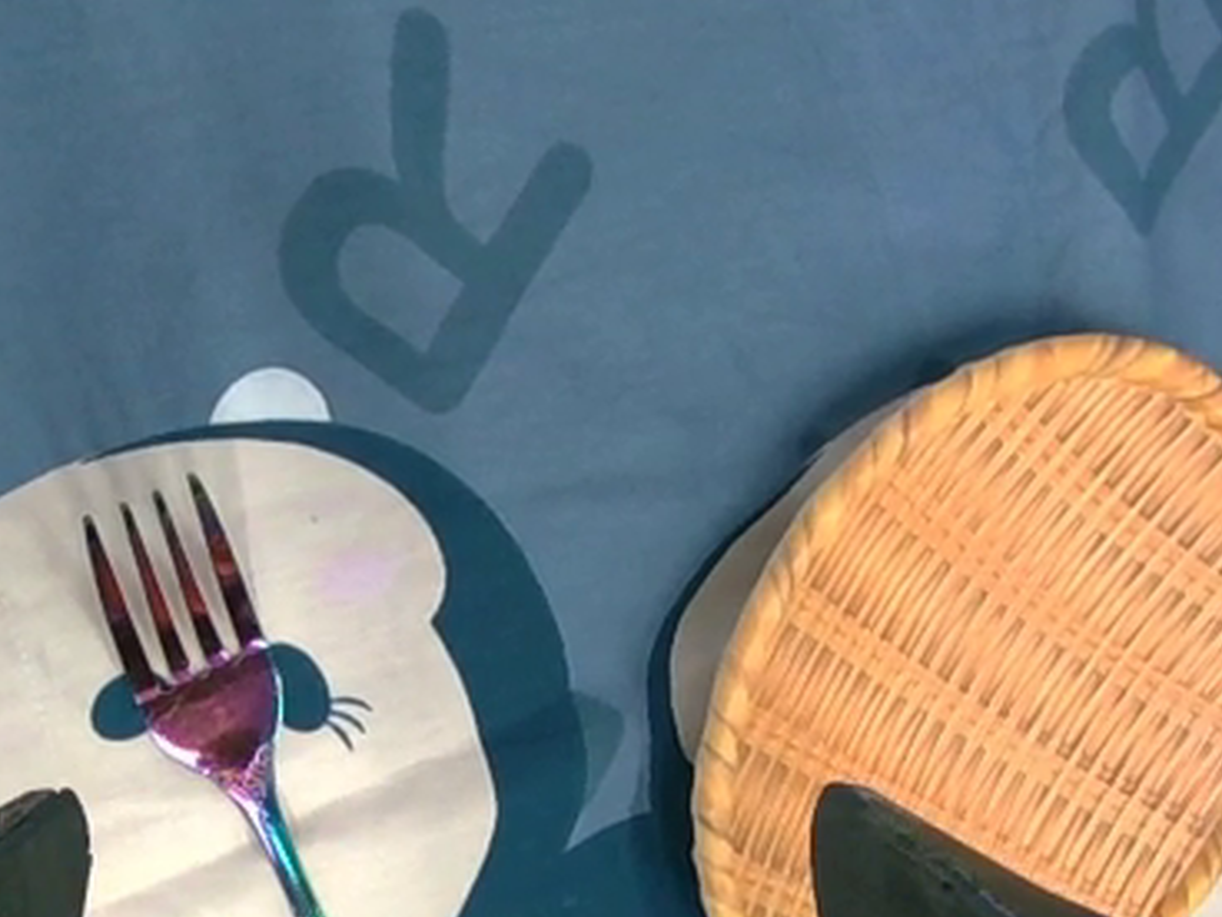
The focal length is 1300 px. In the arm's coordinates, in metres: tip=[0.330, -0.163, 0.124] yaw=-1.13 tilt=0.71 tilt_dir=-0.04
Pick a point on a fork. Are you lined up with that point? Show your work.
Fork: at (214, 706)
Where the gripper would land if it went straight down: (243, 629)
Gap right in the picture: about -0.006 m
Gap up in the picture: about -0.014 m
Picture right, in the arm's axes = (cos(yaw), sin(yaw)) = (cos(-1.13), sin(-1.13)) = (0.427, -0.904)
Picture up, in the arm's axes = (-sin(yaw), cos(yaw)) = (0.904, 0.427)
Move = gap right * picture right + gap up * picture up = -0.006 * (0.427, -0.904) + (-0.014) * (0.904, 0.427) = (-0.015, -0.001) m
Target = tip + move = (0.330, -0.163) + (-0.015, -0.001) = (0.315, -0.164) m
Length of the move = sqrt((-0.015)^2 + (-0.001)^2) = 0.015 m
Lined up (within 0.02 m)? 0.015 < 0.02, so yes
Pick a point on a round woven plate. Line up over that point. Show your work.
Round woven plate: at (1027, 622)
Where the gripper would land if it went straight down: (243, 629)
Gap right in the picture: about 0.188 m
Gap up in the picture: about -0.014 m
Picture right, in the arm's axes = (cos(yaw), sin(yaw)) = (cos(-1.13), sin(-1.13)) = (0.427, -0.904)
Picture up, in the arm's axes = (-sin(yaw), cos(yaw)) = (0.904, 0.427)
Move = gap right * picture right + gap up * picture up = 0.188 * (0.427, -0.904) + (-0.014) * (0.904, 0.427) = (0.068, -0.176) m
Target = tip + move = (0.330, -0.163) + (0.068, -0.176) = (0.398, -0.339) m
Length of the move = sqrt(0.068^2 + (-0.176)^2) = 0.189 m
Lined up to begin with (within 0.02 m)? 0.189 >= 0.02, so no
